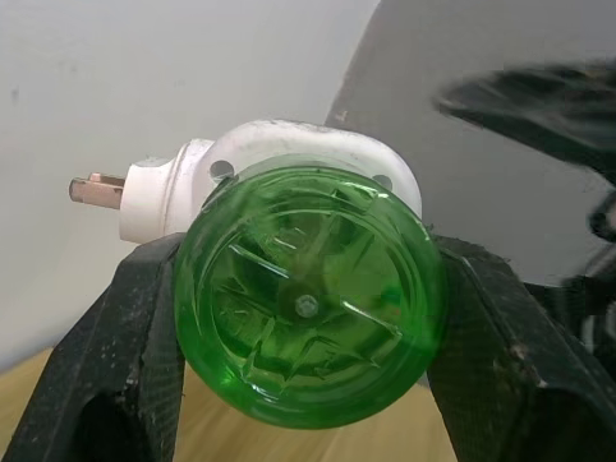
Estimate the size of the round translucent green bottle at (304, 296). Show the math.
Physical size: about 4.2 cm
Opposite edges: (175, 296), (445, 296)
Size in pixels = 445 - 175 = 270 px
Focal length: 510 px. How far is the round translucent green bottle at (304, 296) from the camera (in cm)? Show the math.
Depth = focal length * physical size / size in pixels = 510 * 4.2 / 270 = 7.9 cm
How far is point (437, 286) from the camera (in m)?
0.079
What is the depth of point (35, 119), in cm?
24.8
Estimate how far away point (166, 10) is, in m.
0.292
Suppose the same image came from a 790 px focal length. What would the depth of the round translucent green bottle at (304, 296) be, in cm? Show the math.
Depth = focal length * physical size / size in pixels = 790 * 4.2 / 270 = 12.3 cm
